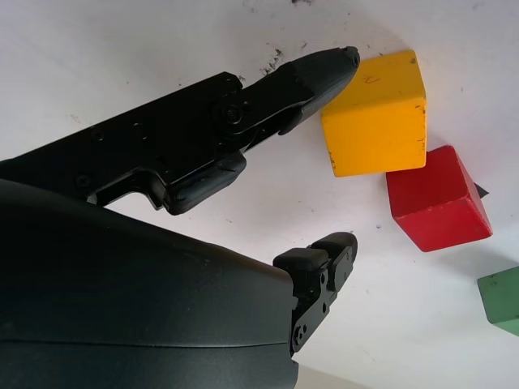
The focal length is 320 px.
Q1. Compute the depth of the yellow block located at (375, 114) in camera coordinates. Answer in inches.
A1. 6.0

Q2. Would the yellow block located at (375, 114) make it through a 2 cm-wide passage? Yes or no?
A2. No.

